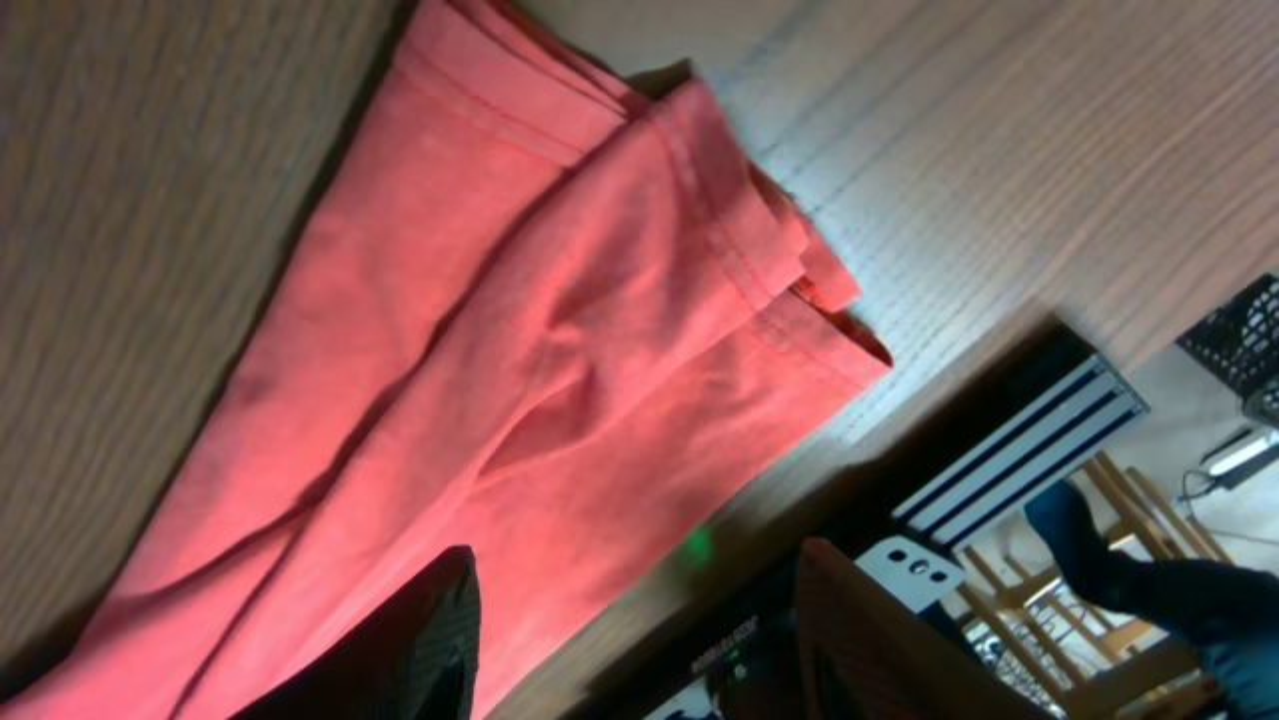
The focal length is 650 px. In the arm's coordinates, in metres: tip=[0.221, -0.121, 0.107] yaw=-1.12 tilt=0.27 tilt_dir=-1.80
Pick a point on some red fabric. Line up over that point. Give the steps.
Red fabric: pixel (544, 359)
Spot straight below the gripper: (554, 271)
Offset right in the picture ≈ -0.005 m
Offset up in the picture ≈ -0.027 m
Picture right, in the arm's axes = (cos(yaw), sin(yaw)) = (cos(-1.12), sin(-1.12)) = (0.436, -0.900)
Picture up, in the arm's axes = (-sin(yaw), cos(yaw)) = (0.900, 0.436)
Move = offset right · picture right + offset up · picture up = -0.005 · (0.436, -0.900) + (-0.027) · (0.900, 0.436) = (-0.026, -0.007) m
Target = tip + move = (0.221, -0.121) + (-0.026, -0.007) = (0.195, -0.128) m
Distance to move = √((-0.026)² + (-0.007)²) = 0.027 m
Lined up before the move (within 0.02 m)? 0.027 ≥ 0.02, so no
